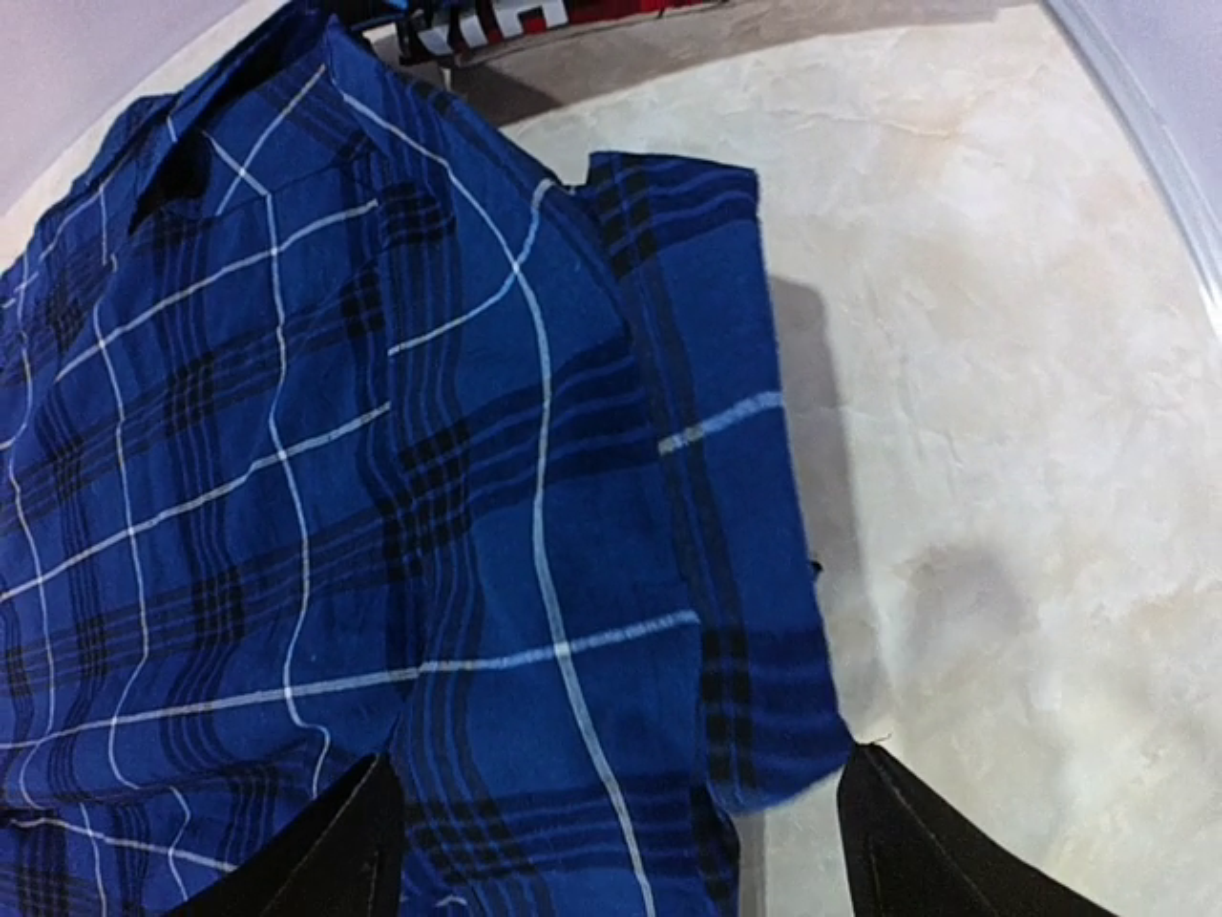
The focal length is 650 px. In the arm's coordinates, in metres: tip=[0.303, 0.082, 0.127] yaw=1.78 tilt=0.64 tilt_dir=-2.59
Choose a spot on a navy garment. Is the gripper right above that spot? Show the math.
Navy garment: pixel (396, 457)
Where the gripper would land: (684, 705)
Offset right in the image: about -0.108 m
Offset up in the image: about 0.076 m
Image right, in the arm's axes = (cos(yaw), sin(yaw)) = (cos(1.78), sin(1.78)) = (-0.208, 0.978)
Image up, in the arm's axes = (-sin(yaw), cos(yaw)) = (-0.978, -0.208)
Move = offset right * image right + offset up * image up = -0.108 * (-0.208, 0.978) + 0.076 * (-0.978, -0.208) = (-0.052, -0.121) m
Goal = tip + move = (0.303, 0.082) + (-0.052, -0.121) = (0.251, -0.039) m
Distance to move = sqrt((-0.052)^2 + (-0.121)^2) = 0.132 m
Lined up (within 0.02 m)? 0.132 >= 0.02, so no
